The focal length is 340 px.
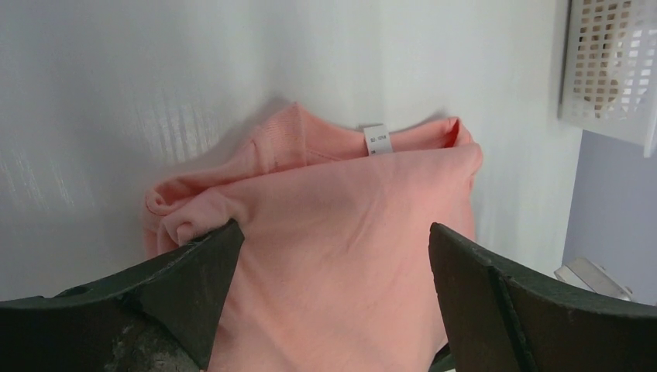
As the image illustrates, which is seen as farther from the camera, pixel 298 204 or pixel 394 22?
pixel 394 22

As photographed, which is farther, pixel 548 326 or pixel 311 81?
pixel 311 81

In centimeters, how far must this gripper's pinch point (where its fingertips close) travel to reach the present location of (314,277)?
4.4

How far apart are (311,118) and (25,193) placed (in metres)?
0.115

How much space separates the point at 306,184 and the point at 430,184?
0.096 m

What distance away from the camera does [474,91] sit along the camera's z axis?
0.286 meters

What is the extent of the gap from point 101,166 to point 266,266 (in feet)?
0.266

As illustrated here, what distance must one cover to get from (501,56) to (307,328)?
293 mm

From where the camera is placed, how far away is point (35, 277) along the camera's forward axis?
108 millimetres

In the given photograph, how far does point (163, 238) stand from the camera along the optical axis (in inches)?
4.90

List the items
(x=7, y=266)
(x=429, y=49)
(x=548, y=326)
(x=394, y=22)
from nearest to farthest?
1. (x=548, y=326)
2. (x=7, y=266)
3. (x=394, y=22)
4. (x=429, y=49)

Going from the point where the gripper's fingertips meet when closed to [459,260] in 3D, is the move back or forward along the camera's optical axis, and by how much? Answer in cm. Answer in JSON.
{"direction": "back", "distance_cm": 3.7}

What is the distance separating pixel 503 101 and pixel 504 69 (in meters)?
0.031

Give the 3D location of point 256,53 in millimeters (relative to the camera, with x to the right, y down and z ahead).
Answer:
(-34, -60, 146)

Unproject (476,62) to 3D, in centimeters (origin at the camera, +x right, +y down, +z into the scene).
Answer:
(11.9, -10.7, 28.0)

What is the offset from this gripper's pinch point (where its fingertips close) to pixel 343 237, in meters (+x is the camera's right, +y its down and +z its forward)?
(0.006, 0.009, 0.035)

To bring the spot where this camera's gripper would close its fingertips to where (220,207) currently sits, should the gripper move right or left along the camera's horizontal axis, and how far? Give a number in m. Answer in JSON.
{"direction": "left", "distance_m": 0.045}

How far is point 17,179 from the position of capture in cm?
10.1

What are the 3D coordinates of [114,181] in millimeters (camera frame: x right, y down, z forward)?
(-79, -3, 118)

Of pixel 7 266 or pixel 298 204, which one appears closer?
pixel 7 266

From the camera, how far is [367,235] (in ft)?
0.643

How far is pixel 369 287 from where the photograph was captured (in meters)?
0.209

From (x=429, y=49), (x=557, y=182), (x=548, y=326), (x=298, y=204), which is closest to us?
(x=548, y=326)

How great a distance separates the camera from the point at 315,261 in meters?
0.178

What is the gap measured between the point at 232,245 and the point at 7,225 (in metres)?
0.070

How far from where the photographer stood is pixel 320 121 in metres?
0.174

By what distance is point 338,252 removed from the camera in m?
0.187
